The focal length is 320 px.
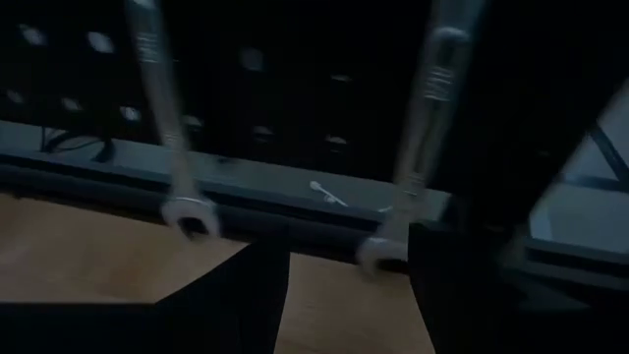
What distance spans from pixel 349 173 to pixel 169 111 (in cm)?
7.6

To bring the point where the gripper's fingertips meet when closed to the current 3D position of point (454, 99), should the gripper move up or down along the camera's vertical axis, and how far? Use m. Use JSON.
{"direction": "up", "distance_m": 0.043}

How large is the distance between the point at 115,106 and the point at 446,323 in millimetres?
156

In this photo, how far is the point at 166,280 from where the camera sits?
14.8cm

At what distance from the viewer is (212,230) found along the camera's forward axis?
15.1 centimetres

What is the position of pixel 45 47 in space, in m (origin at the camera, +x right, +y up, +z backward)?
(-0.113, 0.054, -0.133)

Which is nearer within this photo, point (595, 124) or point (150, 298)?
point (595, 124)

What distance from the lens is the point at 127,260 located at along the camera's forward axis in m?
0.156

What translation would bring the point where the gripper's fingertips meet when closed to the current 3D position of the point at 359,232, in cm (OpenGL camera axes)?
(0.9, -0.6, -3.6)

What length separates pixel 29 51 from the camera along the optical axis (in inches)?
5.36

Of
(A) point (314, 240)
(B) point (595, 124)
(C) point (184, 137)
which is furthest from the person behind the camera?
(A) point (314, 240)

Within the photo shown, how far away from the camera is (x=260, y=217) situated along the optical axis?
152 mm

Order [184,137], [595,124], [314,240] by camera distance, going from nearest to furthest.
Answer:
1. [595,124]
2. [184,137]
3. [314,240]

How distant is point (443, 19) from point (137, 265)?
163 millimetres

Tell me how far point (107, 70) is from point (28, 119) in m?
0.073

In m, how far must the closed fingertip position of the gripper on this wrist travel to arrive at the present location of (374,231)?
0.039

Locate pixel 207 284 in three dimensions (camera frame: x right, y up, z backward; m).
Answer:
(-0.022, -0.021, -0.064)

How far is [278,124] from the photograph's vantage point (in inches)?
5.13

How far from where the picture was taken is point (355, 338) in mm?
131

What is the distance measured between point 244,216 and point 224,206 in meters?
0.011

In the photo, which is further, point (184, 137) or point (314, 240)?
point (314, 240)

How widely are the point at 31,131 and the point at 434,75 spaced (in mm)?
204

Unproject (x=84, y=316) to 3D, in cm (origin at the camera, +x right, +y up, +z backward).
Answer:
(-2.6, -1.5, -3.5)

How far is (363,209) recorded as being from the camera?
14.9 centimetres

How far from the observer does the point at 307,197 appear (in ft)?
0.509

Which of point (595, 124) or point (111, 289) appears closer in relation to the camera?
point (595, 124)

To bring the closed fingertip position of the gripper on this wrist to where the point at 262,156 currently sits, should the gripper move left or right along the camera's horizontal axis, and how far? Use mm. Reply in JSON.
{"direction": "left", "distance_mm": 35}
